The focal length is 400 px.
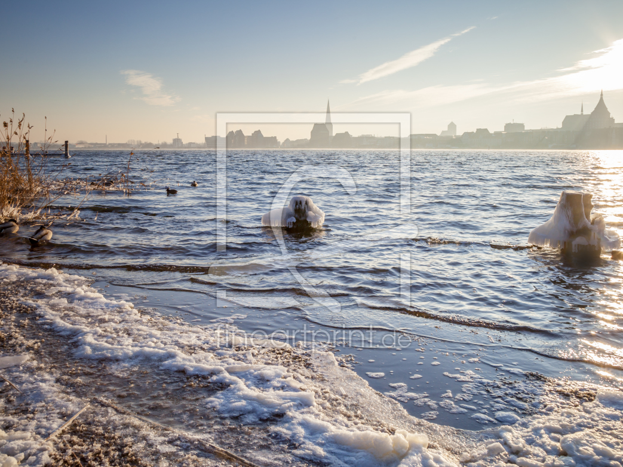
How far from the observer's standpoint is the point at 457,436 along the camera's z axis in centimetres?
274

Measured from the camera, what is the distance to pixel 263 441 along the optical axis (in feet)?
8.22

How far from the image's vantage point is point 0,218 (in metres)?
9.56

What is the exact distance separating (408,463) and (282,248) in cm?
678

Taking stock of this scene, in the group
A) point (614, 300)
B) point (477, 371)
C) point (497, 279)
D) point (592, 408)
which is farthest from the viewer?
point (497, 279)

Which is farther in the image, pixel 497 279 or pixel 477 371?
pixel 497 279

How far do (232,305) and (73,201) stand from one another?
1364 centimetres

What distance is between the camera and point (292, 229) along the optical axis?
35.4 feet

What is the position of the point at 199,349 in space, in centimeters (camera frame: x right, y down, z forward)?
(-106, 110, 377)

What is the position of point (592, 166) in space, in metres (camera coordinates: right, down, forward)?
(35.62, -8.50, 50.28)

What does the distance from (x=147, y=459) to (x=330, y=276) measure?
15.6 ft

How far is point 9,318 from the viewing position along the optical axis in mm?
4256

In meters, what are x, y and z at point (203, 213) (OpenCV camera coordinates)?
(-3.74, -0.69, 13.88)

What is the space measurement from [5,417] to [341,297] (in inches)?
158

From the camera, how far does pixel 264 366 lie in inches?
136

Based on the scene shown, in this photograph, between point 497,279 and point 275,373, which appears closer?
point 275,373

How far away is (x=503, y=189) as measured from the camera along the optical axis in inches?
894

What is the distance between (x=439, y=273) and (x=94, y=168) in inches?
1457

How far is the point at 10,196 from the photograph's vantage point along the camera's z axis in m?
10.1

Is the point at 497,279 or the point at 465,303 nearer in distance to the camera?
the point at 465,303

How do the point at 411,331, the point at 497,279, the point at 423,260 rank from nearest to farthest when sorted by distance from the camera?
the point at 411,331
the point at 497,279
the point at 423,260

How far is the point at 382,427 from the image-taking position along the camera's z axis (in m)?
2.77

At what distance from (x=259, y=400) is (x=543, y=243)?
26.0ft
